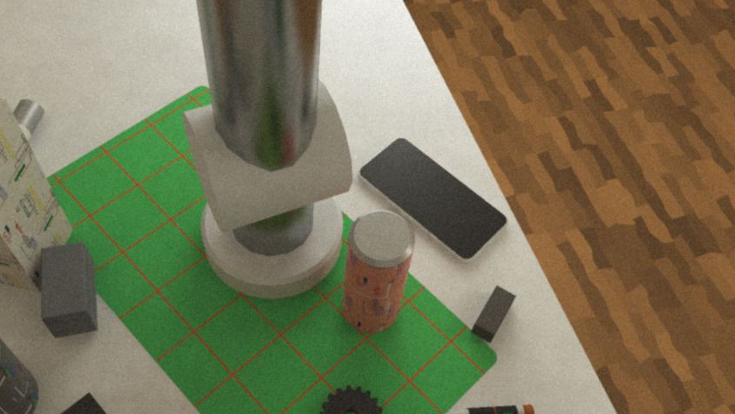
Q: Which is the far one, the phone @ <433, 199> or point <310, 98>?
A: phone @ <433, 199>
Q: Tell me the distance from the viewpoint to point <683, 189>. (in m) Number only.
A: 1.824
Q: Kindly provide the distance between the block @ <493, 313> and the phone @ <433, 199>. (in m) Number only.
A: 0.140
Q: In the actual world, point <276, 286> is how far from point <683, 189>? (in m) Number only.
A: 1.447
Q: Where along the depth axis is the block @ <493, 313>, counting from the camera? (in m) Number only.
A: 0.679
Q: Is point <420, 183> less than 1 meter from the camera? Return a boolean.
A: True
